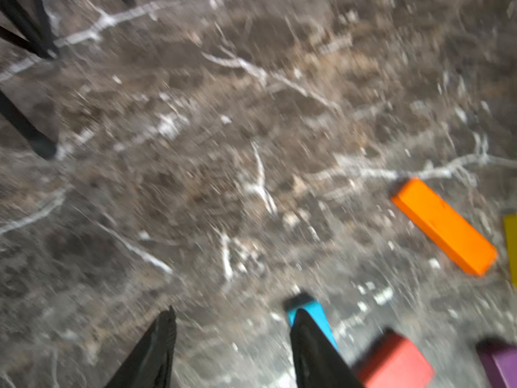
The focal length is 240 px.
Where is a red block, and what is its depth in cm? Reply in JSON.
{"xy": [396, 372], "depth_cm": 18.9}
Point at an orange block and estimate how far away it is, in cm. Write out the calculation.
Pixel: (470, 250)
Endpoints: (433, 240), (458, 214)
Span in pixels = √((458 - 433)² + (240 - 214)²) = 36 px
Physical span ≈ 3.3 cm
Distance = focal length × physical span / span in pixels = 240 × 3.3 / 36 = 22.0 cm
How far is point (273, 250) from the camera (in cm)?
22.7
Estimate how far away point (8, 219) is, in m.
0.24
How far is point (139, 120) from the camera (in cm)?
26.5
